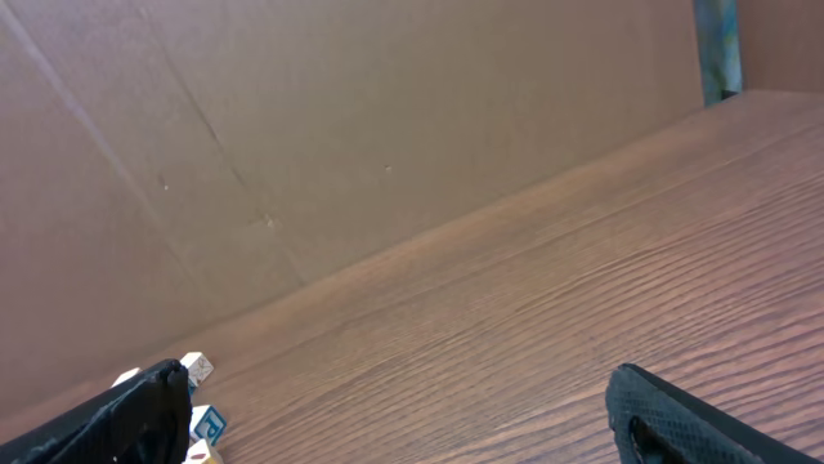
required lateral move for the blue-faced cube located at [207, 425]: Left.
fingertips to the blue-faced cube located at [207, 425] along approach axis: 21.5 cm.
